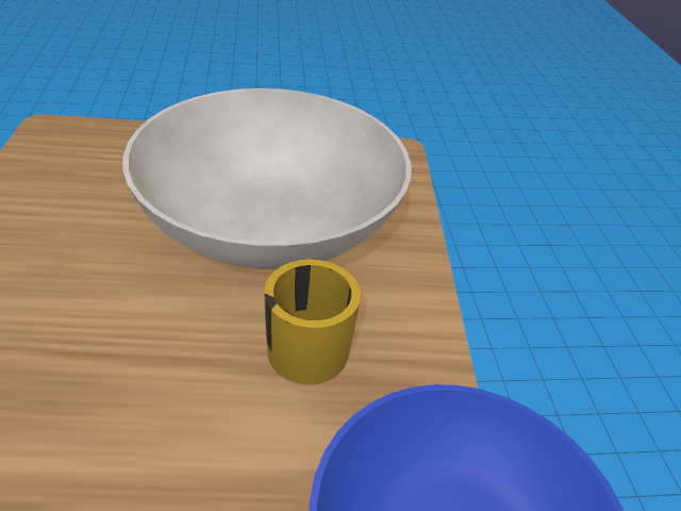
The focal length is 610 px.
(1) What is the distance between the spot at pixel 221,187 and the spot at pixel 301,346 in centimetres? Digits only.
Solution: 16.7
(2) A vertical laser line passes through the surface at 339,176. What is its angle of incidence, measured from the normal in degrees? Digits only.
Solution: 39
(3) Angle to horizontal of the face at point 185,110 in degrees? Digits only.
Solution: 74
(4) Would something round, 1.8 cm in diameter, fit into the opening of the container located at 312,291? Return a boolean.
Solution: True
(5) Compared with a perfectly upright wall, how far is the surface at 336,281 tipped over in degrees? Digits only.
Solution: 1
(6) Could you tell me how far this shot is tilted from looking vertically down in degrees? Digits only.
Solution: 49
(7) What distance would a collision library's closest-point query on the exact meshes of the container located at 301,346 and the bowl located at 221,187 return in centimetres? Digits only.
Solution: 0.6
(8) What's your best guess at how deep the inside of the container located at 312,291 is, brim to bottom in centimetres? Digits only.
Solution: 4.2
